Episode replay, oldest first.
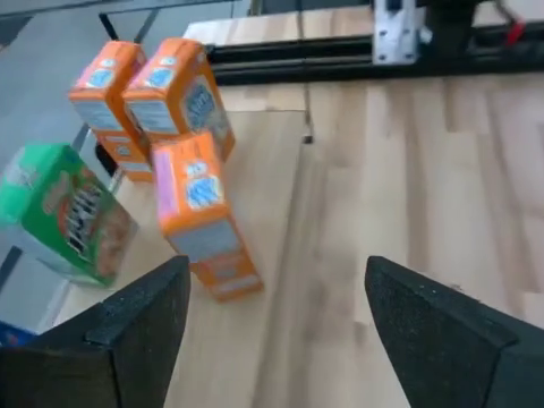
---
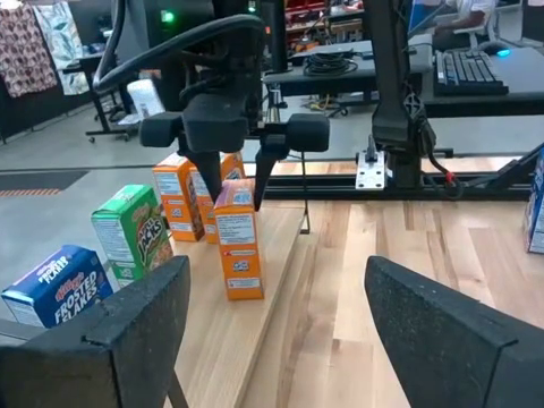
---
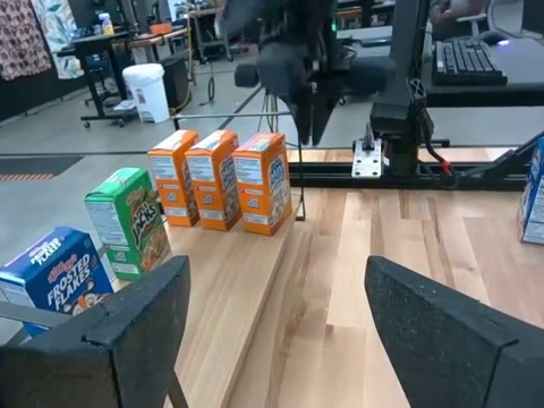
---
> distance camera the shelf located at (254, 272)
44.2 cm
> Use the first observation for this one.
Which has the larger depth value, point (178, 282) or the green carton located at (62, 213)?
the green carton located at (62, 213)
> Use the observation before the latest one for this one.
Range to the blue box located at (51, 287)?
29.0 cm
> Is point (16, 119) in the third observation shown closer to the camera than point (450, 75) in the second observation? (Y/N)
N
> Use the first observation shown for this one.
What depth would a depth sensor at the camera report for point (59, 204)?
26.4 cm
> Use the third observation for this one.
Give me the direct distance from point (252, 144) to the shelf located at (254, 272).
16.0 cm
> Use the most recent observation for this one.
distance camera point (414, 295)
8.3 cm
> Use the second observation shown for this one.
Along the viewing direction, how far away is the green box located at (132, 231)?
40.7 cm
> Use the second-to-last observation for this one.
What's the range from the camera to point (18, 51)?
479.8 cm
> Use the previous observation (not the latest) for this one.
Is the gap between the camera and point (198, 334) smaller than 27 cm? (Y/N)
N
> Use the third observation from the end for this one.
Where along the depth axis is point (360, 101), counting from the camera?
47.6 cm
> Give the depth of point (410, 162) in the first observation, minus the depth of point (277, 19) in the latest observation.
5.4 cm
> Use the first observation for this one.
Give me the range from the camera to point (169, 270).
9.2 cm
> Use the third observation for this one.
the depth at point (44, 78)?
526.4 cm
